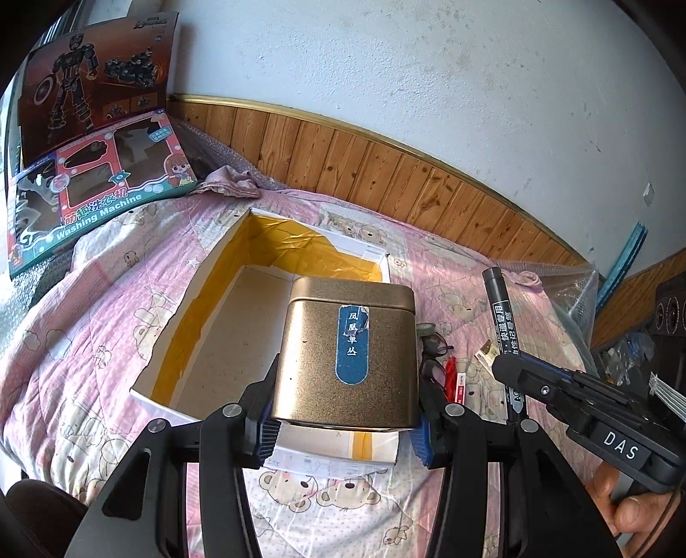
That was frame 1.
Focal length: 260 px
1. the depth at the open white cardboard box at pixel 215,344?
Roughly 327 millimeters.
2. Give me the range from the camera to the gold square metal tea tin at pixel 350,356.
Roughly 79 millimeters.
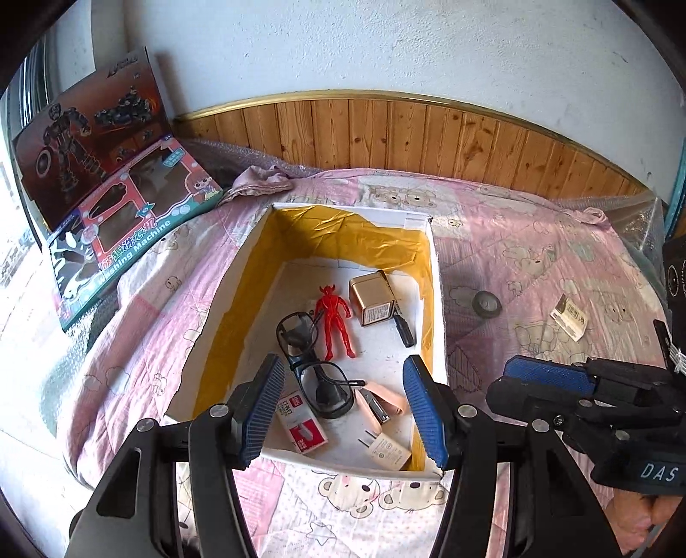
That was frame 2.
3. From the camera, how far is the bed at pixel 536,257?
Roughly 446 millimeters.
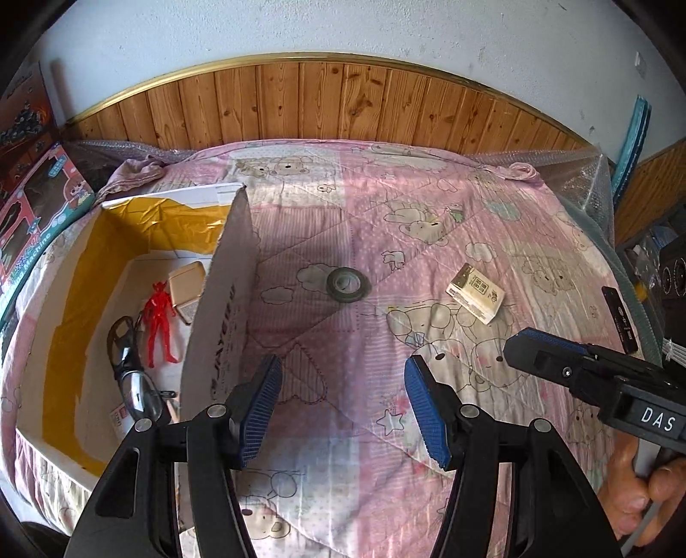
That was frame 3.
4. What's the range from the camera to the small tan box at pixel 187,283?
Roughly 258 millimeters.
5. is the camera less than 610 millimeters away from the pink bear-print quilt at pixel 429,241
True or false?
True.
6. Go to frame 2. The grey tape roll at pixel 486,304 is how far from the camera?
Roughly 376 millimeters.
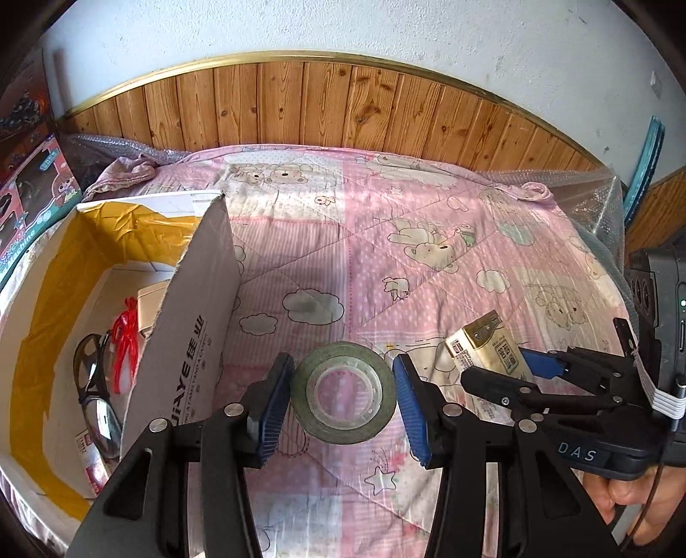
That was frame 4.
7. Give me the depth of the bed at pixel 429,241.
Roughly 381 millimeters.
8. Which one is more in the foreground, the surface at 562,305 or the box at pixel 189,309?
The box at pixel 189,309.
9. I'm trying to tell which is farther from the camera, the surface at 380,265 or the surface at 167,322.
The surface at 380,265.
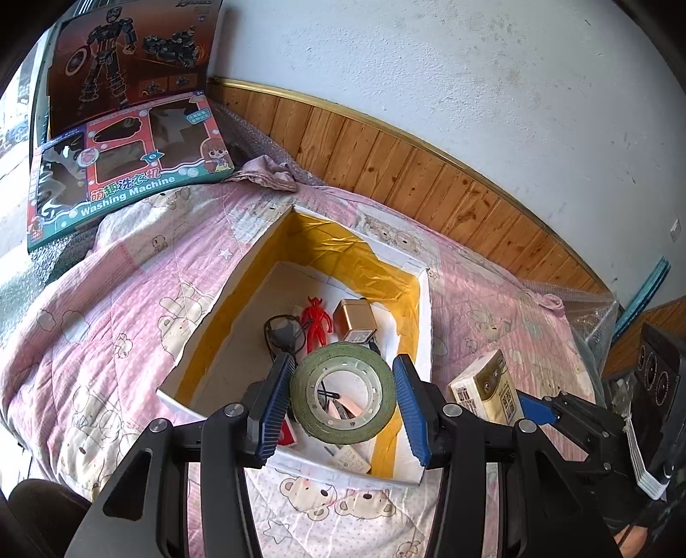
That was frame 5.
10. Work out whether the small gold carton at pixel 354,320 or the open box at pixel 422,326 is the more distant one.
The small gold carton.
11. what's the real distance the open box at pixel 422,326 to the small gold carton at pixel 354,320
Roughly 97 millimeters.
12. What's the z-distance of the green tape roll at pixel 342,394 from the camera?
Roughly 321 millimeters.
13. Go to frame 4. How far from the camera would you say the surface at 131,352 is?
Roughly 208 millimeters.
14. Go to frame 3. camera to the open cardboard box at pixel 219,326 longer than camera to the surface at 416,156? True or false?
False.
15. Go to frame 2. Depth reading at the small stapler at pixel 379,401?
Roughly 282 millimeters.
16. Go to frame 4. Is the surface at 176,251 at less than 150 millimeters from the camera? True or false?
False.
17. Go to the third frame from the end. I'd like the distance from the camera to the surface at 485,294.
Roughly 311 millimeters.
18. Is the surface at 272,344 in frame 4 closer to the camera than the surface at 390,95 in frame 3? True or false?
True.
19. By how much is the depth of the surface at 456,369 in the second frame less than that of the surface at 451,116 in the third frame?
178 millimeters.
